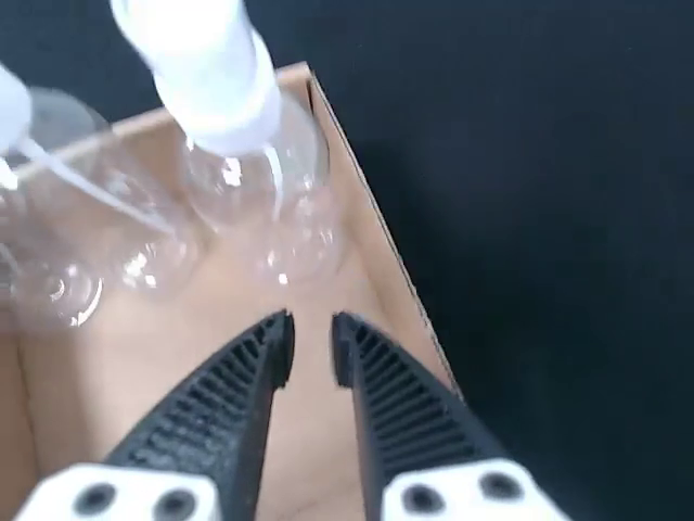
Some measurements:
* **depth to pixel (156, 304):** 20 centimeters
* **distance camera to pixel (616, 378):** 19 centimeters
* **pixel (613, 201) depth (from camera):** 22 centimeters
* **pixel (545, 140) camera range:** 22 centimeters
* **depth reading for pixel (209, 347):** 20 centimeters
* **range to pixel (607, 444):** 19 centimeters
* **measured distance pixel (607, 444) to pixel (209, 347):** 16 centimeters
